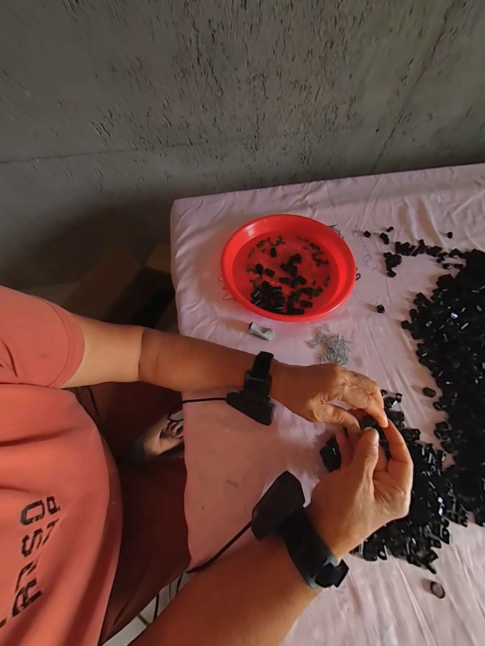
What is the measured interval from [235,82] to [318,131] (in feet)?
0.896

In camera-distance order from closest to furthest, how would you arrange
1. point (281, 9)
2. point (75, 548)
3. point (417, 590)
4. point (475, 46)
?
1. point (75, 548)
2. point (417, 590)
3. point (281, 9)
4. point (475, 46)

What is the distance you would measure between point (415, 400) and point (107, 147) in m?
0.891

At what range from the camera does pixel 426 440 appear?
1.058 ft

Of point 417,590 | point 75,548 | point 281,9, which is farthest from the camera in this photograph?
point 281,9

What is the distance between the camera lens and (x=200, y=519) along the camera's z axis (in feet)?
0.955

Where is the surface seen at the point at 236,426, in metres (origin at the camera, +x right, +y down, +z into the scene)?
(-0.009, 0.158, 0.336)

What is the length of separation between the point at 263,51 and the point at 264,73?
0.114 feet

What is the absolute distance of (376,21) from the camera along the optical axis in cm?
47.6

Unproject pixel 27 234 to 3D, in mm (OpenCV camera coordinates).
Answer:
(-733, -302, 750)

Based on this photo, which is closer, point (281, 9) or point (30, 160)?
point (281, 9)

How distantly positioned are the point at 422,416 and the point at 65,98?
92.2 cm

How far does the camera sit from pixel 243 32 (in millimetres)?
454

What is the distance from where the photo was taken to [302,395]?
26.9cm

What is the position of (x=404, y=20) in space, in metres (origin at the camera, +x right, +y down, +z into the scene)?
(0.353, -0.661, 0.480)

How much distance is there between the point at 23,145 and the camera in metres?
0.544

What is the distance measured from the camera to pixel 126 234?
825mm

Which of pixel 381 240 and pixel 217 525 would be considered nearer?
pixel 217 525

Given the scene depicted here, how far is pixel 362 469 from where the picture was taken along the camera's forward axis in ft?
0.778

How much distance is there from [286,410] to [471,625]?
0.292 m

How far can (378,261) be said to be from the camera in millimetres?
463

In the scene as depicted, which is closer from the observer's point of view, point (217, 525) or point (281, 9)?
point (217, 525)

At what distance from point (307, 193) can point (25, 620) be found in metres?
0.740
